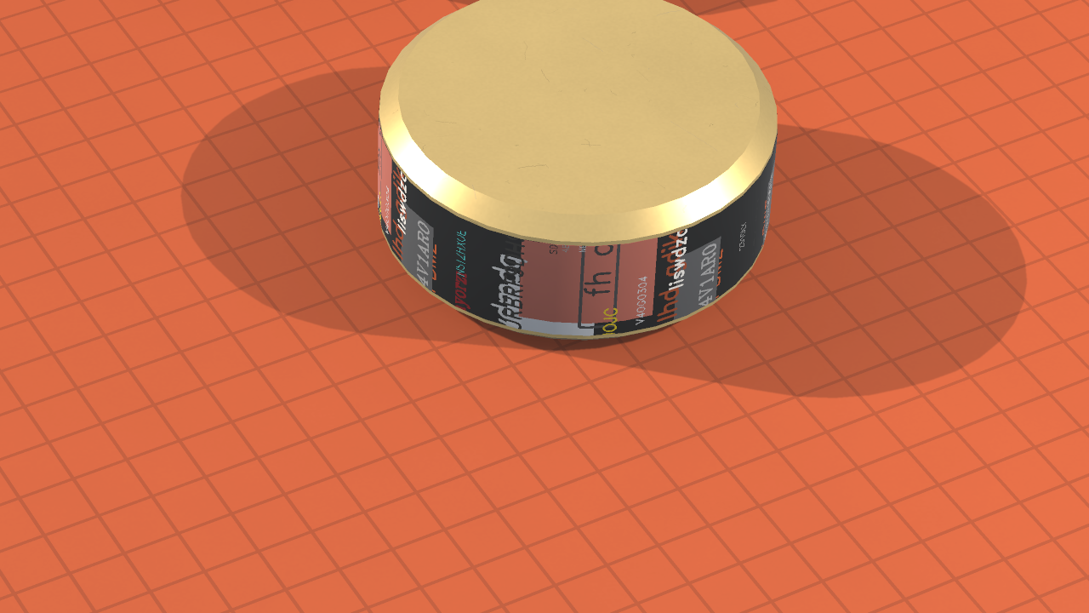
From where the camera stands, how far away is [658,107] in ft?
2.93

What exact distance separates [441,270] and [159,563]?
94 mm

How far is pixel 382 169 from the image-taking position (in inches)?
35.30

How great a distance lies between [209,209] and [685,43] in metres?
0.11

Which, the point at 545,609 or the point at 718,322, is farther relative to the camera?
the point at 718,322

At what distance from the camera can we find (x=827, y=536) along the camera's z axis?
0.85 m

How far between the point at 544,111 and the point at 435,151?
0.088ft

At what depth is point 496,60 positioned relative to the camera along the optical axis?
90.4 centimetres

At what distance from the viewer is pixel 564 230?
0.87 m

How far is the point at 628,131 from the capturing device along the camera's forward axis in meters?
0.89

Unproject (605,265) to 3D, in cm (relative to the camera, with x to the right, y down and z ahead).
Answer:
(1.3, -0.9, 87.2)

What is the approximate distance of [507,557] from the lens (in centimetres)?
84.3

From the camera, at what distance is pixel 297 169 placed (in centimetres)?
92.9

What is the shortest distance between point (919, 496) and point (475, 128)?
12.2 centimetres

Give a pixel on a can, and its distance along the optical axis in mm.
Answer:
(576, 164), 879 mm

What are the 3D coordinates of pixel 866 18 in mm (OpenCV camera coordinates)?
(74, -67, 975)

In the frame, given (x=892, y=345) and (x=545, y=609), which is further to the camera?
(x=892, y=345)
